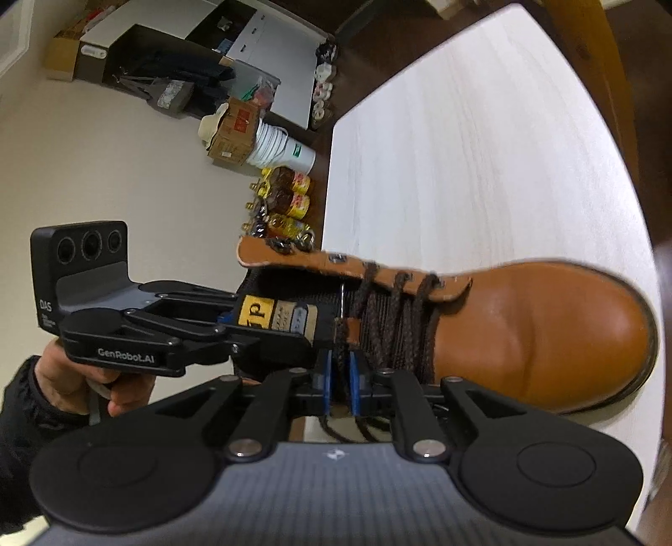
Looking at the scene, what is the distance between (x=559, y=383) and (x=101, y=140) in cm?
216.3

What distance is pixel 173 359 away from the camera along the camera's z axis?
123mm

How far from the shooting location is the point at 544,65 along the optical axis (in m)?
0.208

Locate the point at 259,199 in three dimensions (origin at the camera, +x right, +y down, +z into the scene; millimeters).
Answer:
(-494, -523, 1810)

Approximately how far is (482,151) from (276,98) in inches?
82.68

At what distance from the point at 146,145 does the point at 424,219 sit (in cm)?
193.8

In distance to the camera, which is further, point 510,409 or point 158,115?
point 158,115

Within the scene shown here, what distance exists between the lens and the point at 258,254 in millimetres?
170

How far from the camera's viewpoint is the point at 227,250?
177.7 cm

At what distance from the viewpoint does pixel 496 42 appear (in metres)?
0.257

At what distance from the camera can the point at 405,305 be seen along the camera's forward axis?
0.517 ft

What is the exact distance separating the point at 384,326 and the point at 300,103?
2.358 metres

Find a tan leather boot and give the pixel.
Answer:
(546, 331)

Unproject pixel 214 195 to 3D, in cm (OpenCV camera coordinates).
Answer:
(-78.8, -56.1, 178.6)

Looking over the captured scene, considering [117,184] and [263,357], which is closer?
[263,357]

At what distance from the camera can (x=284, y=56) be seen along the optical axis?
6.704 ft

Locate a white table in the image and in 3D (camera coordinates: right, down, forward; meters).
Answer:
(482, 147), at (0.142, -0.138, 0.267)

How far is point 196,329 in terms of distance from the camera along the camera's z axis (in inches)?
5.50

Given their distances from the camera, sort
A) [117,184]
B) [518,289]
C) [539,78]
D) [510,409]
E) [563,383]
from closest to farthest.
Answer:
1. [510,409]
2. [563,383]
3. [518,289]
4. [539,78]
5. [117,184]
